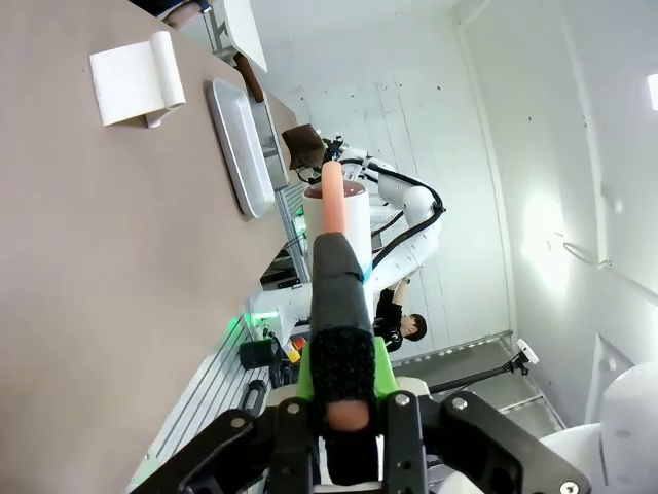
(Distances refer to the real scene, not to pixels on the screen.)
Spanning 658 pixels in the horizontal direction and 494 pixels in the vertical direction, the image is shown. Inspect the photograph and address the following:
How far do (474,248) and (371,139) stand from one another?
1.804 meters

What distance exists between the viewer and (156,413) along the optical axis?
0.374 metres

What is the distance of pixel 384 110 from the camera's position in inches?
158.05

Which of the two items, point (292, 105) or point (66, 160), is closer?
point (66, 160)

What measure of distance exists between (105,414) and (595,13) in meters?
2.607

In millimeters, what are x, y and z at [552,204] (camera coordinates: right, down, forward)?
(1823, -523, 2743)

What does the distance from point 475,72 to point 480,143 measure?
831 mm

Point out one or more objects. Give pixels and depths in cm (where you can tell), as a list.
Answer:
- lint roller [337, 221]
- table [71, 258]: 29.7 cm

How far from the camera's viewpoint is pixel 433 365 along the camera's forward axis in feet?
14.917

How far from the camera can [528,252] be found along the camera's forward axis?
345.5 centimetres

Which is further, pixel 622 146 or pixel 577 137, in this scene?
pixel 577 137

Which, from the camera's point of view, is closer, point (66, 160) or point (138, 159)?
point (66, 160)

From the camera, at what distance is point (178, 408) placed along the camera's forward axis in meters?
0.629

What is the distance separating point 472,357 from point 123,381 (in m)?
4.690

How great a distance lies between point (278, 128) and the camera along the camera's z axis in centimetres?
232.1

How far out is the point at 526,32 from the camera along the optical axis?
2245 millimetres

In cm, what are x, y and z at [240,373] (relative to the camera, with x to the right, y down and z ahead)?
(-26.6, 29.5, 97.5)

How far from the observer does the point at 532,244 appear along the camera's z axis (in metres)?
3.360
